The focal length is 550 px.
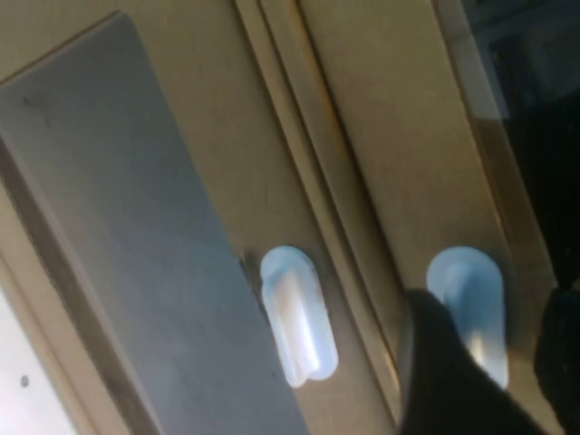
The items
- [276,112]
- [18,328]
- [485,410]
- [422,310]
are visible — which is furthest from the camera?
[18,328]

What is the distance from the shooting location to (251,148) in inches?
5.22

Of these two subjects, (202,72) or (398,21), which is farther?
(202,72)

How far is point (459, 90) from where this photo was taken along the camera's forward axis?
111mm

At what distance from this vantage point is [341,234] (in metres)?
0.131

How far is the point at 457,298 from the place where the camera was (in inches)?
4.59

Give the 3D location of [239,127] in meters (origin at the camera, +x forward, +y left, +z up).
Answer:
(0.132, 0.010, 0.023)

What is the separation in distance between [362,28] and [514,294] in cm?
6.5

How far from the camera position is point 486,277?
11.6 cm

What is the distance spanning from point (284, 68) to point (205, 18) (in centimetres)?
2.2

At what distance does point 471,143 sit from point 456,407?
0.199 feet

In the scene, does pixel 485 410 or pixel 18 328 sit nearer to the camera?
pixel 485 410

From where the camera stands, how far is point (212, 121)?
134 millimetres

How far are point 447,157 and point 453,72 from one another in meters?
0.017

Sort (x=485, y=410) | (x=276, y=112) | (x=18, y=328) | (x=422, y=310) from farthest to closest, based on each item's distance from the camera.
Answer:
(x=18, y=328) > (x=276, y=112) > (x=422, y=310) > (x=485, y=410)

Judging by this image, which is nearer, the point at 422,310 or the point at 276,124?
the point at 422,310

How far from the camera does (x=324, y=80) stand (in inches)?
4.77

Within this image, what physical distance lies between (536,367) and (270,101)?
0.083m

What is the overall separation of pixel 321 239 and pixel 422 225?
0.025 metres

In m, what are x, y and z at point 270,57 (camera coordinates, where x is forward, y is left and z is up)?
(0.123, 0.003, 0.037)

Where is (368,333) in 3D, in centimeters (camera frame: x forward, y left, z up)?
(13.7, -2.1, -2.7)

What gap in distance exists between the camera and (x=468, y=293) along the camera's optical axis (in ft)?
0.381

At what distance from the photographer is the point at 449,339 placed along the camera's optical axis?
0.090m
